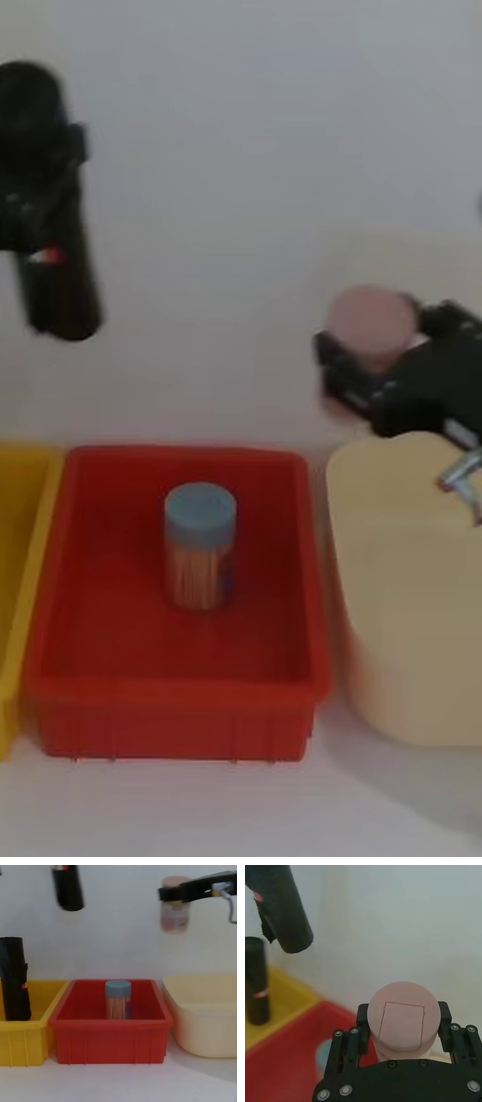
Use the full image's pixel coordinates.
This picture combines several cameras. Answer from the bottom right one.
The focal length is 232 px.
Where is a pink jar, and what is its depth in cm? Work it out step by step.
Pixel: (403, 1025)
Opposite edges: (368, 1023), (440, 1017)
Apparent span = sqrt((440 - 368)^2 + (1023 - 1017)^2) = 72 px
Actual span: about 4.8 cm
Distance = focal length * actual span / apparent span = 232 * 4.8 / 72 = 15.5 cm
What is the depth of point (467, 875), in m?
0.26
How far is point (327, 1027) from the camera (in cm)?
42.5
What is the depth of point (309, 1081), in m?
0.35
